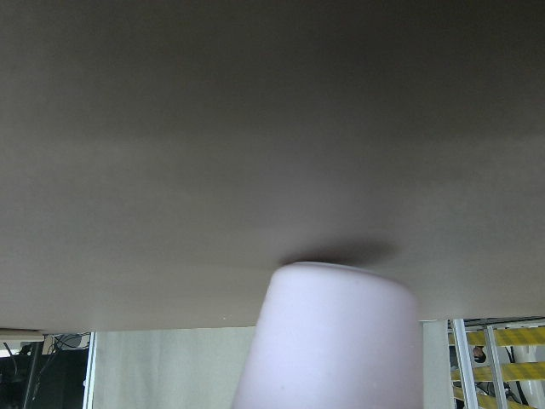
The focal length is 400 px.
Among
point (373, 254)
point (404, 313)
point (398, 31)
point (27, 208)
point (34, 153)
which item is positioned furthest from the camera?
point (373, 254)

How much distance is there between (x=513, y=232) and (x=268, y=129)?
104 mm

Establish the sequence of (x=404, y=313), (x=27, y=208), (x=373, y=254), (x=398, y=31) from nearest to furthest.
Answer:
(x=398, y=31) < (x=27, y=208) < (x=404, y=313) < (x=373, y=254)

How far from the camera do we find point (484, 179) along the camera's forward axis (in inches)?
3.26

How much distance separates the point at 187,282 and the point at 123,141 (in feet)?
0.487

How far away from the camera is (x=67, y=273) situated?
0.546 feet

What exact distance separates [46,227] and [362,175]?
3.27 inches

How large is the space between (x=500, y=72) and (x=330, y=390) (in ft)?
0.279

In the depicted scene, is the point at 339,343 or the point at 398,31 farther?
the point at 339,343

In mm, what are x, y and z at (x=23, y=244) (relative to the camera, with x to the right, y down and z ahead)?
(-77, 12, 122)

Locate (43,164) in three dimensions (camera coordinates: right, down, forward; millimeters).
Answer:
(-41, -8, 70)

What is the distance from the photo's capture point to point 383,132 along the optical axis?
0.207 feet

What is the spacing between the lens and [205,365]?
3.991 feet

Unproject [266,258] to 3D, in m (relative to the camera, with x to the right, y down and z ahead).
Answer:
(-0.003, 0.020, 0.153)

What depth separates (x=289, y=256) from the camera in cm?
14.9

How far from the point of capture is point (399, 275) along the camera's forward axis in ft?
0.676

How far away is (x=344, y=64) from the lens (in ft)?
0.154

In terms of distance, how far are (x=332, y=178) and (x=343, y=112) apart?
0.024 m

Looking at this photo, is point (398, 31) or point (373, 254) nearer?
point (398, 31)

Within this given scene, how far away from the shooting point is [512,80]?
0.167 feet

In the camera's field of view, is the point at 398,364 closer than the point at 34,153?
No

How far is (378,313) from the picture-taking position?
0.114 m

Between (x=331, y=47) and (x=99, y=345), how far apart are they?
1399 mm
